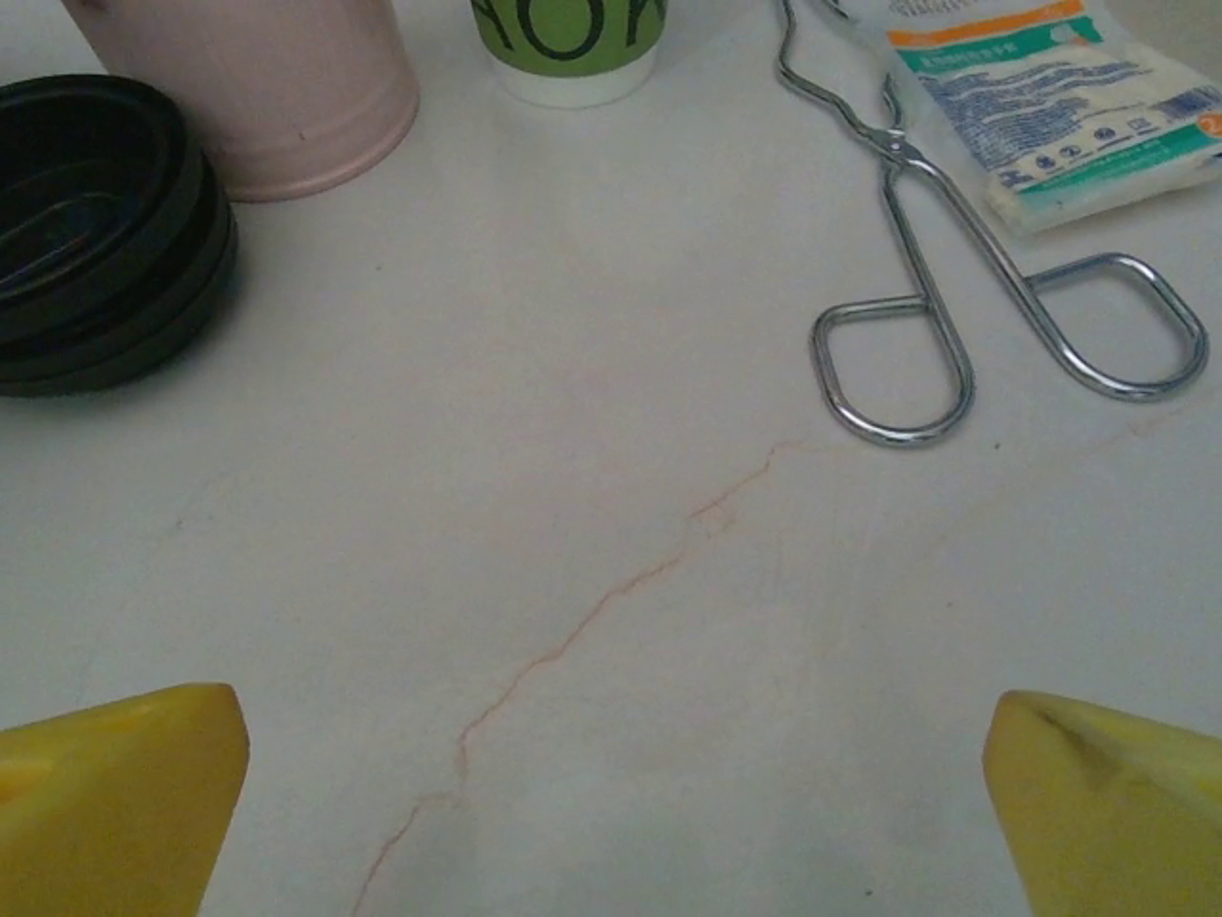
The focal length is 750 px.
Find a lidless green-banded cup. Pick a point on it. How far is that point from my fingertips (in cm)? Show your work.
Where the fingertips would meet: pixel (618, 726), depth ≈ 9.4 cm
Lidless green-banded cup: pixel (562, 52), depth ≈ 24.1 cm
Forward = object depth - fingertip depth = 24.1 - 9.4 = 14.7 cm
Right of the fingertips ≈ -1.6 cm
Down from the fingertips ≈ -16.5 cm
Total distance = sqrt(forward^2 + right^2 + down^2) = sqrt(14.7^2 + (-1.6)^2 + (-16.5)^2) = 22.2 cm
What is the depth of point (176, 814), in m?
0.082
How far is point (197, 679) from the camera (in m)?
0.168
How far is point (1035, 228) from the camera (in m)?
0.219
